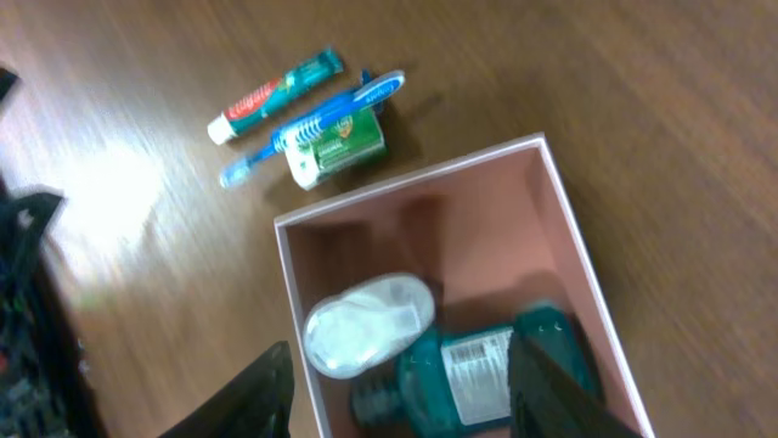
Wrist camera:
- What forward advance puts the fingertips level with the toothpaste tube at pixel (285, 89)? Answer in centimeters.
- Close to 32.5 centimeters.
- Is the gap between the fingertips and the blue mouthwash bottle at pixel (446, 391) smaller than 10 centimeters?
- No.
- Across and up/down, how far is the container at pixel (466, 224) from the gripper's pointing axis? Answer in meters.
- You'd move 0.068 meters to the right and 0.076 meters down.
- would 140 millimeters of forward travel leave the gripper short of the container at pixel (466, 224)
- Yes.
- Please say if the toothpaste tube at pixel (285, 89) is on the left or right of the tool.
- From what I can see, left.
